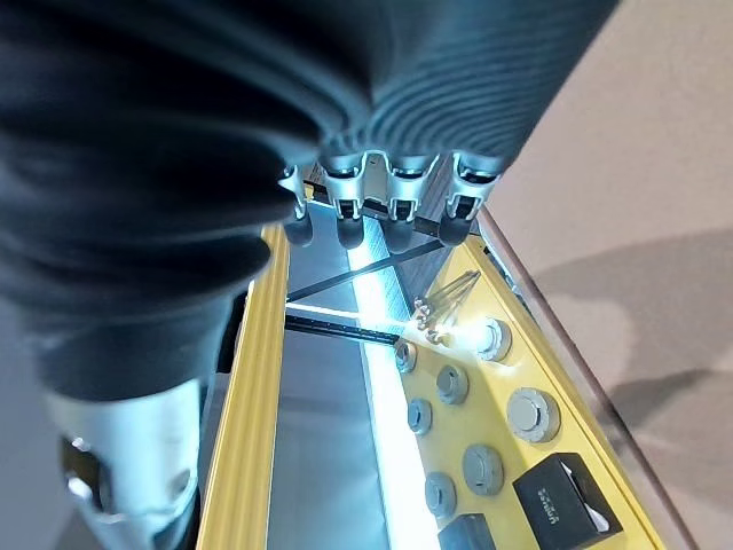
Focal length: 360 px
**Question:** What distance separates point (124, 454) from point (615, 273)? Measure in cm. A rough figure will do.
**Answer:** My estimate is 24 cm.

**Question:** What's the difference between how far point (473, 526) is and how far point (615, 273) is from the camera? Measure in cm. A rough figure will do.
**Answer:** 45 cm farther.

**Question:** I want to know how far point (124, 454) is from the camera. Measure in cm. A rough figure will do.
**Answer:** Approximately 7 cm.

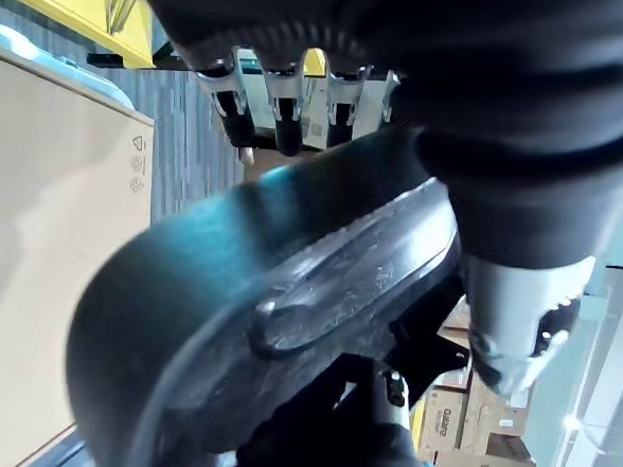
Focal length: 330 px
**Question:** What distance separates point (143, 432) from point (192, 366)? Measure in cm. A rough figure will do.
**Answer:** My estimate is 3 cm.

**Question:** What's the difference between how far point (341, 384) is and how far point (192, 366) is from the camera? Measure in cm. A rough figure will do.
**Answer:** 6 cm farther.

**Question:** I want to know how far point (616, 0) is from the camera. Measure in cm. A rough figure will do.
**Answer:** Approximately 4 cm.

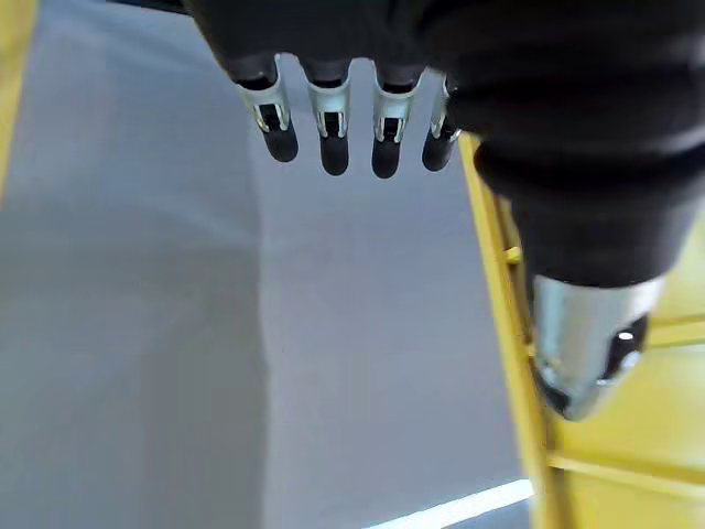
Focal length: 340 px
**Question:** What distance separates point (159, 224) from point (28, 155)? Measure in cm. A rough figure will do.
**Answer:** My estimate is 19 cm.

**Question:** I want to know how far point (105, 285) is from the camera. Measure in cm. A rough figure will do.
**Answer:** Approximately 49 cm.

